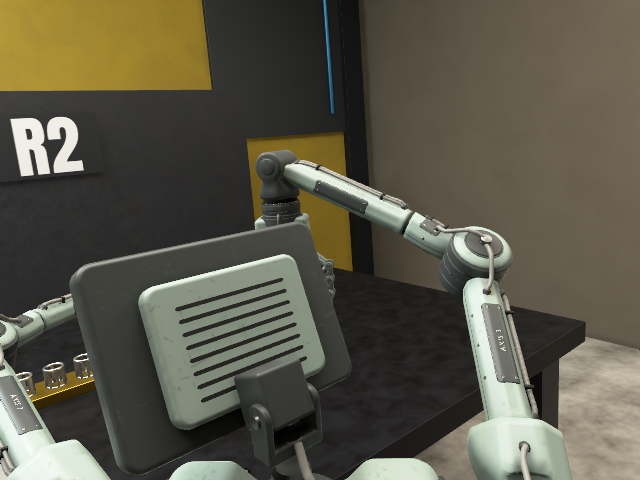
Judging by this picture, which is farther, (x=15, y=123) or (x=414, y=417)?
(x=15, y=123)

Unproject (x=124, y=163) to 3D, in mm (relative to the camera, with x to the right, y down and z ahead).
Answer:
(-966, -378, 2570)

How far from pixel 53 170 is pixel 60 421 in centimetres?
154.7

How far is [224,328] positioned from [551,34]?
342.9 centimetres

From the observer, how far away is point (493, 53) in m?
3.556

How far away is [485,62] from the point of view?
361.3 cm

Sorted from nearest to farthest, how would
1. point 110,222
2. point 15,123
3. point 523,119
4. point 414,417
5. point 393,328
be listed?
point 414,417
point 393,328
point 15,123
point 110,222
point 523,119

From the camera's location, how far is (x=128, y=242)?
2.623m

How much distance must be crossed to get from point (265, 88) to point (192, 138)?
4.004 feet

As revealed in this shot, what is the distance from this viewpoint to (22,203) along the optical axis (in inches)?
90.67

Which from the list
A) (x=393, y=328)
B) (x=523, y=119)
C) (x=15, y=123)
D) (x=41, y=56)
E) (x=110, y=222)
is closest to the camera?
(x=393, y=328)

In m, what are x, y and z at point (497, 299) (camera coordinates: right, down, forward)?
(0.225, 0.076, 0.661)

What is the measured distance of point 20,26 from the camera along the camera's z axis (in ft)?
9.275

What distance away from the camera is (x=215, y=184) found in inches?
114.23

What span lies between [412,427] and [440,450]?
149.9 cm

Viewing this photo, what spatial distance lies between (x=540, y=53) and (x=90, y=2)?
276.5 centimetres

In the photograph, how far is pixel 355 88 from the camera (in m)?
4.342

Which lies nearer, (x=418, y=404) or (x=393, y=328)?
(x=418, y=404)

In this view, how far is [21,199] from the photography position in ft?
7.542

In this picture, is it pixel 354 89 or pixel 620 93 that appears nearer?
pixel 620 93

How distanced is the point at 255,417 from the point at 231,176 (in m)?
2.605

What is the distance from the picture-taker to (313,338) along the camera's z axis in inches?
21.47

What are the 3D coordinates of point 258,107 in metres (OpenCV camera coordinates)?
(-0.450, -0.969, 3.805)
